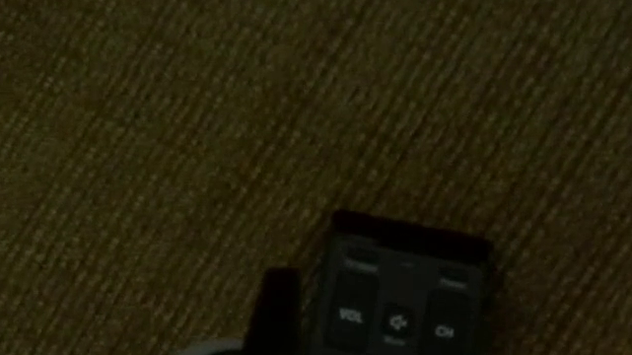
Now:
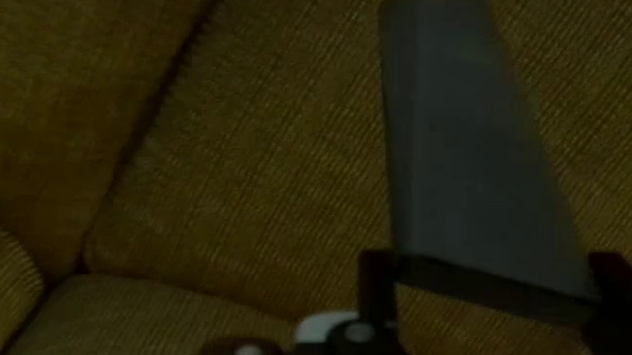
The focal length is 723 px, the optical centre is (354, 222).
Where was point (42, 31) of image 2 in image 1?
out of view
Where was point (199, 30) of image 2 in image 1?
out of view
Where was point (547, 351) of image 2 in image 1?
out of view
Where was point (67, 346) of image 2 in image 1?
out of view
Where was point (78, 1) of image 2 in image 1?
out of view
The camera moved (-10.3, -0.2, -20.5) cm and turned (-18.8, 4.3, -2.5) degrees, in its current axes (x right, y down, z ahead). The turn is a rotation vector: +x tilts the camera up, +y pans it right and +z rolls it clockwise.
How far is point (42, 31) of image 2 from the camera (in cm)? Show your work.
Same point in image 1: out of view, so can't triangulate
Depth ≈ 38.0 cm
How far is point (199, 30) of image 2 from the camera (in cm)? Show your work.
Same point in image 1: out of view, so can't triangulate
Depth ≈ 41.6 cm
